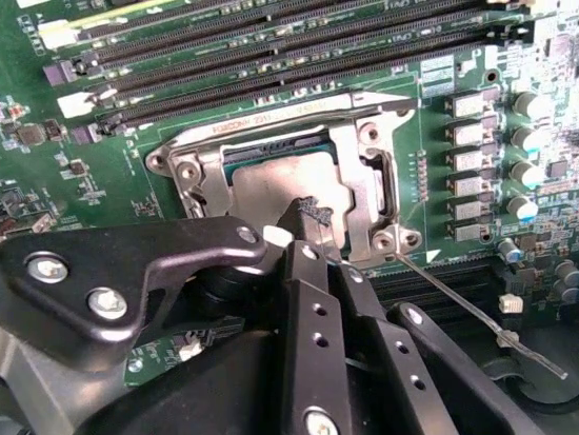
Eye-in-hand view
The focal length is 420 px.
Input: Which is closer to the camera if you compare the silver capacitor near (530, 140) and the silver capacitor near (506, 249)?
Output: The silver capacitor near (530, 140).
